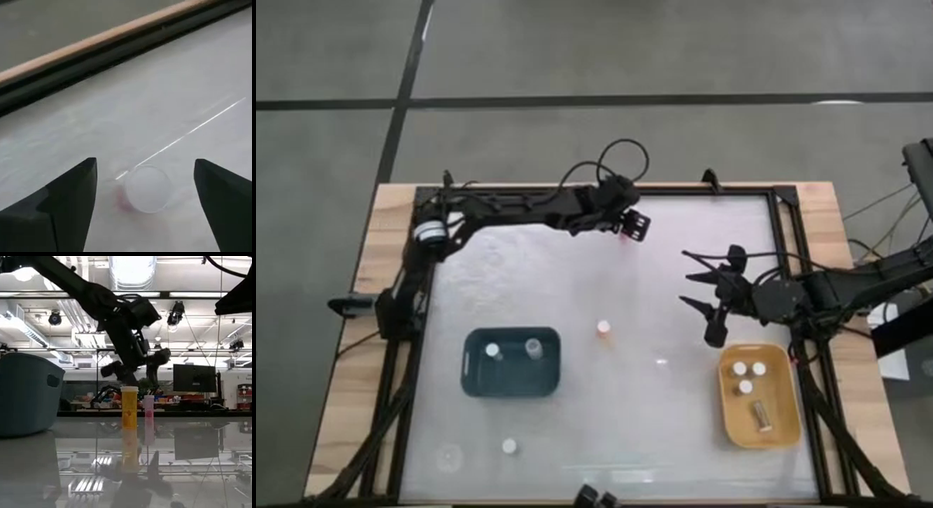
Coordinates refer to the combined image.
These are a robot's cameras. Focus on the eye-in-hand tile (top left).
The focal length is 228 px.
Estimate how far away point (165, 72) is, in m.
0.226
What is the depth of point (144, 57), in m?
0.230
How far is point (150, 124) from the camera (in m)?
0.205
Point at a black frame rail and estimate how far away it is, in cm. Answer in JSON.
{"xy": [40, 91], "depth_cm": 20.1}
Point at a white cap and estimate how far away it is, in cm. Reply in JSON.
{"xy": [147, 189], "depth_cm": 18.4}
